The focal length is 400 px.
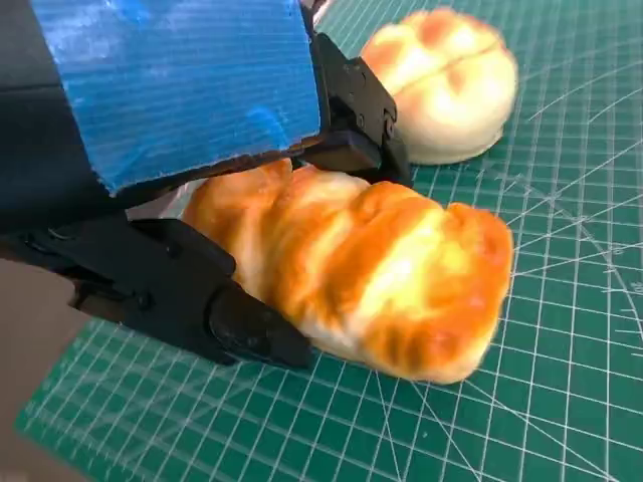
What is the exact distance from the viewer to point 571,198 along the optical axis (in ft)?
0.492

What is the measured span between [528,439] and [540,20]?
0.234 meters

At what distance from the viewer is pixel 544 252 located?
0.459 ft

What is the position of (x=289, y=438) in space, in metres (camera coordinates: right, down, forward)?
(-0.010, 0.064, 0.130)

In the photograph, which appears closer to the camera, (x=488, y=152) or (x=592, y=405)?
(x=592, y=405)

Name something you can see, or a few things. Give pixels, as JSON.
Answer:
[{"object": "golden-brown glazed bread roll", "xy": [372, 276]}]

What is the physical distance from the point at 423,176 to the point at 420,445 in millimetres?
112

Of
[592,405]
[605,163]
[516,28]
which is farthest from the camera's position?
[516,28]

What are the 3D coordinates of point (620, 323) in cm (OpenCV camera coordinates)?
(9.2, 2.5, 11.9)

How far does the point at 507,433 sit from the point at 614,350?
4.0 centimetres

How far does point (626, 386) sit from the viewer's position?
0.110 meters

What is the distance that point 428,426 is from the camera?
120mm

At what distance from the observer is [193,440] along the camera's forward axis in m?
0.138

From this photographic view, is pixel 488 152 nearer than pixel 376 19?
Yes

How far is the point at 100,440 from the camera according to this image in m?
0.146

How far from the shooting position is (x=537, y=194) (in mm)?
155

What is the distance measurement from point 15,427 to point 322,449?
0.131 meters

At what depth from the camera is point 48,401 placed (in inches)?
6.40
